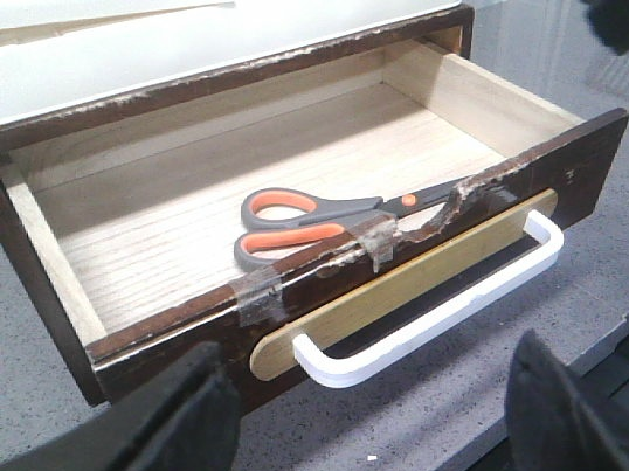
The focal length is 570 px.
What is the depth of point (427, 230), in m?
0.283
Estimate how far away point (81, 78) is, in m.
0.294
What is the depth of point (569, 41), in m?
0.918
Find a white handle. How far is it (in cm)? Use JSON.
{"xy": [333, 373], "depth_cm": 24.2}
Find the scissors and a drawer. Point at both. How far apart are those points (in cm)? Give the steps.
Scissors: pixel (325, 219), depth ≈ 35.5 cm
Drawer: pixel (121, 230), depth ≈ 35.4 cm
Gap across the image ≈ 12.6 cm
Depth gap = 35.5 − 35.4 = 0.1 cm
Straight-line distance = √(gap across the image² + depth gap²) = √(12.6² + 0.1²) = 12.6 cm
